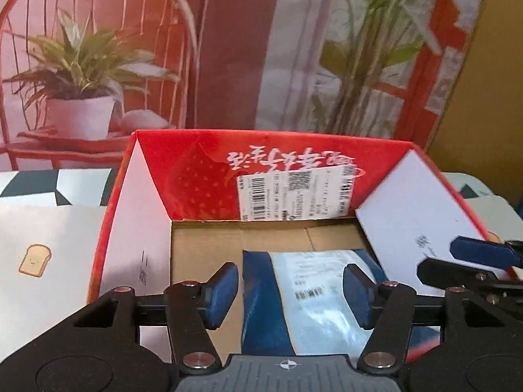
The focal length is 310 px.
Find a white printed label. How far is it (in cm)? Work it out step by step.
Position in the image: (314, 193)
Edges: (239, 200), (352, 190)
Size in the image = sqrt((352 - 239)^2 + (200 - 190)^2) = 113 px
Real size ≈ 13.3 cm
Distance = focal length * real size / size in the image = 310 * 13.3 / 113 = 36.5 cm
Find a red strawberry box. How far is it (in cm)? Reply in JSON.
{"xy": [195, 196], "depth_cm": 31.9}
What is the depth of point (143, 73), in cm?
44.5
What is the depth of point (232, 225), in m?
0.356
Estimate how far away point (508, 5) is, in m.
0.411
